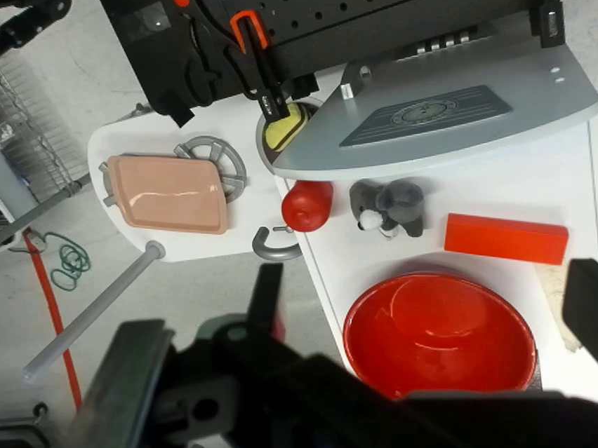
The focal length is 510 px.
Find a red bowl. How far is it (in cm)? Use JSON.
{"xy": [440, 334], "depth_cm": 48.9}
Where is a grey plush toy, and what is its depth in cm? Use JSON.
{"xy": [401, 200], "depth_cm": 38.9}
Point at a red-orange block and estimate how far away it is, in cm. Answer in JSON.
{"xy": [507, 238], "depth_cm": 40.6}
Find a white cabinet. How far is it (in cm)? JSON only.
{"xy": [363, 261], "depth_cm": 46.7}
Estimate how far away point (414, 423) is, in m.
0.078
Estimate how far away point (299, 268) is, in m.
1.545
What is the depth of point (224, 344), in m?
0.110
